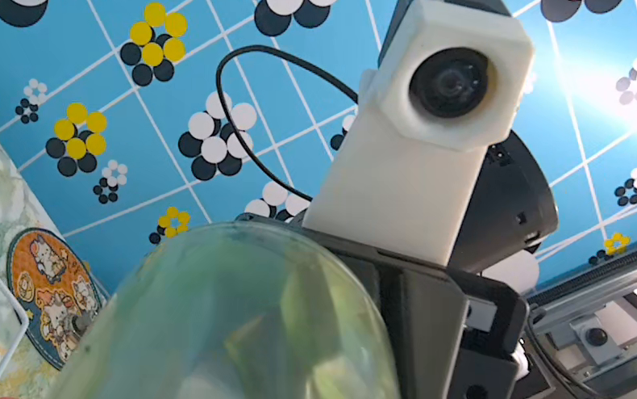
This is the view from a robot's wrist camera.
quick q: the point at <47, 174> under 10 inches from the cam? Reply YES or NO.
NO

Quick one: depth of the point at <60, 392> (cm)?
8.0 centimetres

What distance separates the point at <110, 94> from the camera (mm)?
685 millimetres

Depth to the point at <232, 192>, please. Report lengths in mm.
761 millimetres

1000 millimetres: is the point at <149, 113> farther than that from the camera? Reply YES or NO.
NO

